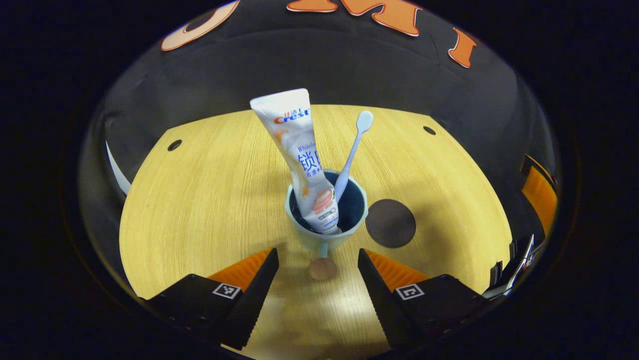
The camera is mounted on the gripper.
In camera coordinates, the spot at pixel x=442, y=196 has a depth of 11.3 inches.
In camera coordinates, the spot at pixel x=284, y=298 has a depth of 6.4 inches.
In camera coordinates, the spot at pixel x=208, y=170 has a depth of 11.9 inches.
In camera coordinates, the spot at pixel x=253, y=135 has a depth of 15.4 inches.
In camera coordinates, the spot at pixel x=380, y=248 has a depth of 8.5 inches.
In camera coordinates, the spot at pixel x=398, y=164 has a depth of 13.5 inches.
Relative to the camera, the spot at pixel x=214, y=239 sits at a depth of 8.2 inches.
